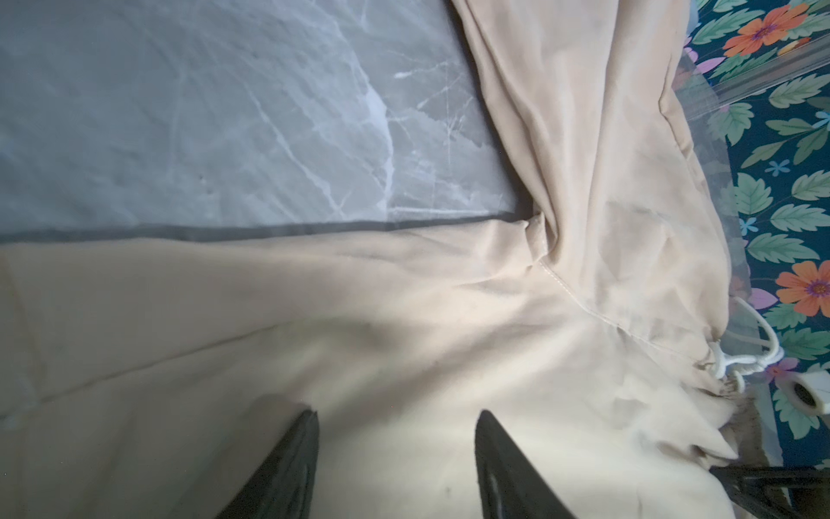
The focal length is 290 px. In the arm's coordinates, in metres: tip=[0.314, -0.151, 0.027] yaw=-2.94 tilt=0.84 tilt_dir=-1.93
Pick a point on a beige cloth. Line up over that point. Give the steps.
Beige cloth: pixel (551, 319)
Going straight down, the gripper lands at: (374, 417)
Offset right in the picture ~ 0.112 m
Offset up in the picture ~ 0.035 m
Picture right, in the arm's axes = (cos(yaw), sin(yaw)) = (cos(-2.94), sin(-2.94)) = (-0.980, -0.200)
Picture up, in the arm's axes = (-sin(yaw), cos(yaw)) = (0.200, -0.980)
Move = offset right * picture right + offset up * picture up = 0.112 * (-0.980, -0.200) + 0.035 * (0.200, -0.980) = (-0.103, -0.057) m
Target = tip + move = (0.314, -0.151) + (-0.103, -0.057) = (0.211, -0.208) m
Length of the move = sqrt((-0.103)**2 + (-0.057)**2) = 0.118 m
Lined up before the move (within 0.02 m)? 0.118 >= 0.02, so no
